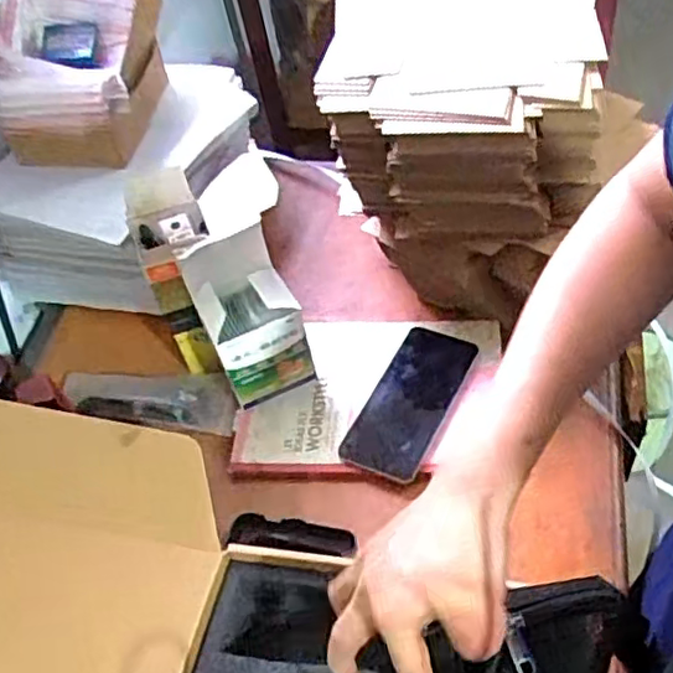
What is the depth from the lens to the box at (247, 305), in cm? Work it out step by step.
Edges: (217, 239), (285, 390)
Actual size parallel to the image plane ≈ 15.3 cm
Size in the image = √((285 - 217)² + (390 - 239)²) = 166 px
Focal length ≈ 740 px
Depth = focal length × actual size / size in the image = 740 × 15.3 / 166 = 68.2 cm
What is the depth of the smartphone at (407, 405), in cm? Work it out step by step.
Edges: (454, 337), (370, 473)
Actual size parallel to the image plane ≈ 15.2 cm
Size in the image = √((454 - 370)² + (473 - 337)²) = 160 px
Depth = focal length × actual size / size in the image = 740 × 15.2 / 160 = 70.3 cm
